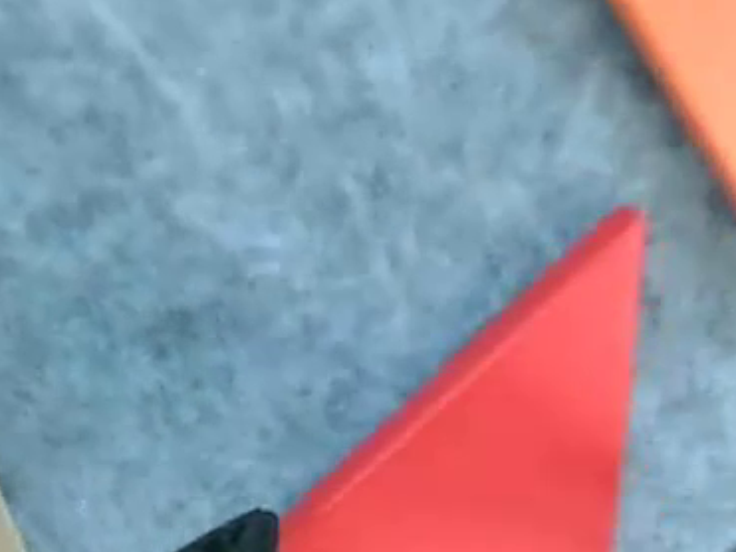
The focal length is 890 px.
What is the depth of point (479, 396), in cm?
11.7
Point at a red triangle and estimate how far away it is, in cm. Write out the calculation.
Location: (459, 537)
Edge pixels: (338, 470), (615, 498)
Span in pixels = √((615 − 338)² + (498 − 470)²) = 278 px
Real span ≈ 3.9 cm
Depth = focal length × real span / span in pixels = 890 × 3.9 / 278 = 12.5 cm
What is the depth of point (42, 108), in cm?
11.0
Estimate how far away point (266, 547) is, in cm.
11.1
